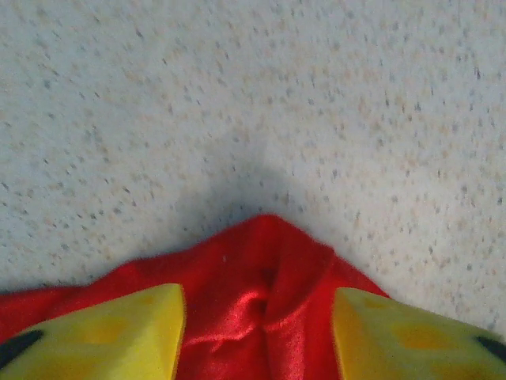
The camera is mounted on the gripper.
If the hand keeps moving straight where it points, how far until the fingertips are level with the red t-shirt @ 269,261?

Roughly 1.5 inches ahead of the tips.

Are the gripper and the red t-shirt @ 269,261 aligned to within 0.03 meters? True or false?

true

